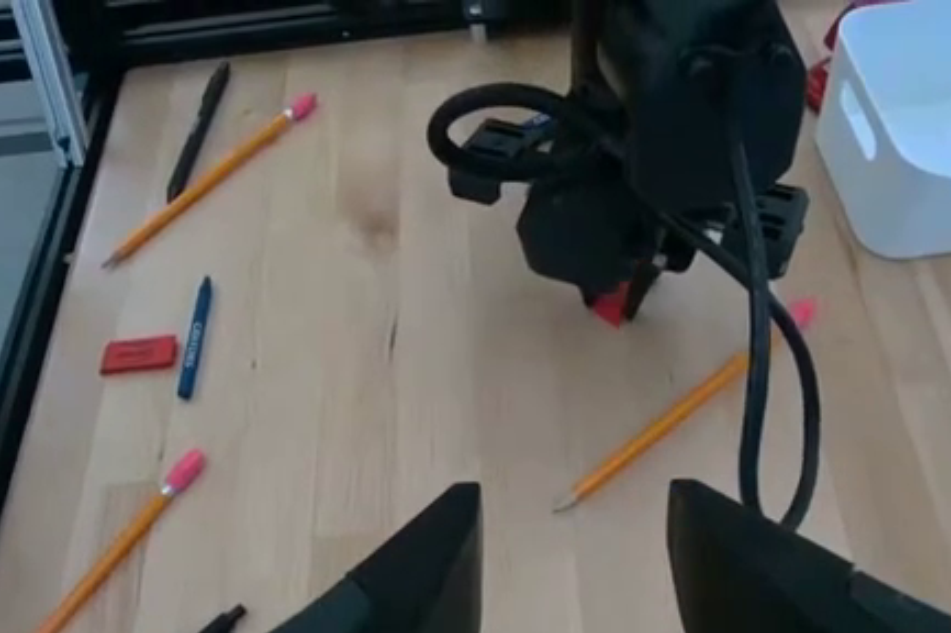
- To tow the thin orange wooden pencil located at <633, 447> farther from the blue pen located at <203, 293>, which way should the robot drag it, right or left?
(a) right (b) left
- a
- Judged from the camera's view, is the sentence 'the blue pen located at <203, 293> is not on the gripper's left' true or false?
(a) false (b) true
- a
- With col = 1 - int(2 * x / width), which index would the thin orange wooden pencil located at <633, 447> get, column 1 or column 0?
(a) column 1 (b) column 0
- b
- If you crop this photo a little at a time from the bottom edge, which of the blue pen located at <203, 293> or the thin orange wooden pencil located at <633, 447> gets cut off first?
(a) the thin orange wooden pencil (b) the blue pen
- a
